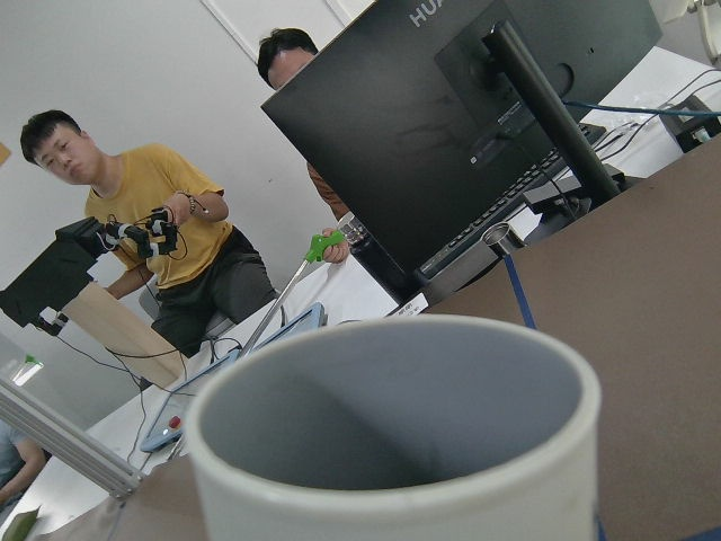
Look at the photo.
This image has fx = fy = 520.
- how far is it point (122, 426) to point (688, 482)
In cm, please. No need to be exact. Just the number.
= 173
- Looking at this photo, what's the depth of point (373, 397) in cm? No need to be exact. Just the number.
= 15
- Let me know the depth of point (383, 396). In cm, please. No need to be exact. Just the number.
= 15
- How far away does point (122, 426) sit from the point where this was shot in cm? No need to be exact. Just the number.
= 170
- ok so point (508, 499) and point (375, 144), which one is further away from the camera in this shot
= point (375, 144)
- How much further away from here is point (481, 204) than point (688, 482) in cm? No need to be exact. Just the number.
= 42
